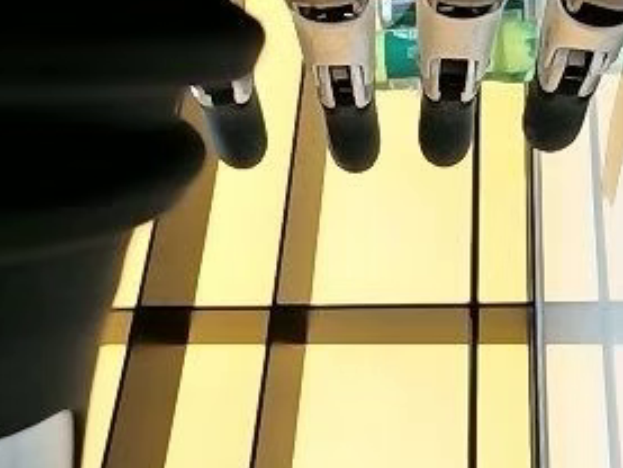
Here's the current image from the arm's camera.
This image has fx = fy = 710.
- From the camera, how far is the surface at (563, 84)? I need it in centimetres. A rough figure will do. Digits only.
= 14
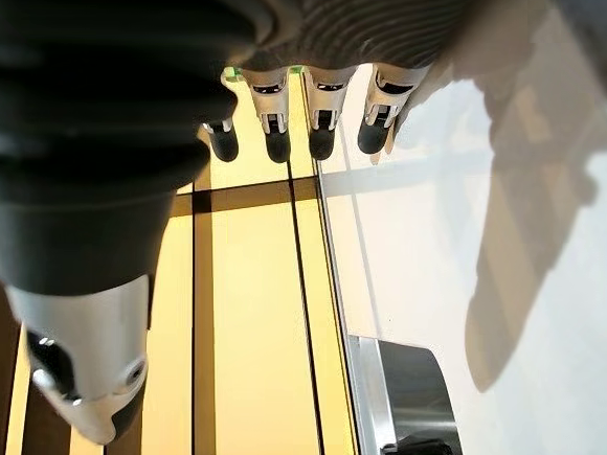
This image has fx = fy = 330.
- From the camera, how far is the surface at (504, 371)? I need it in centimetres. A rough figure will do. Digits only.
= 9
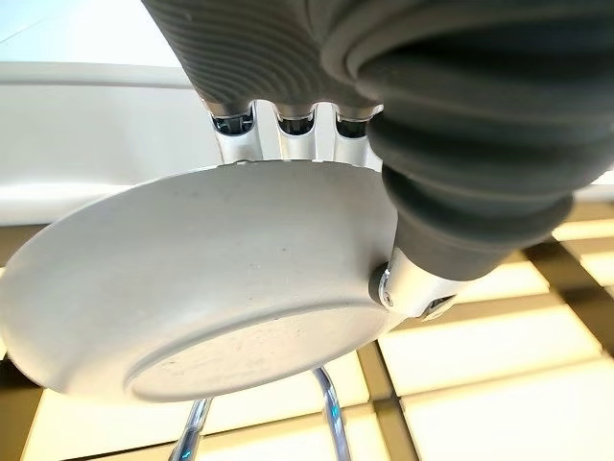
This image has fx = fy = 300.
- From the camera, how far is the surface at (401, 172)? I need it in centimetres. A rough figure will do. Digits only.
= 7
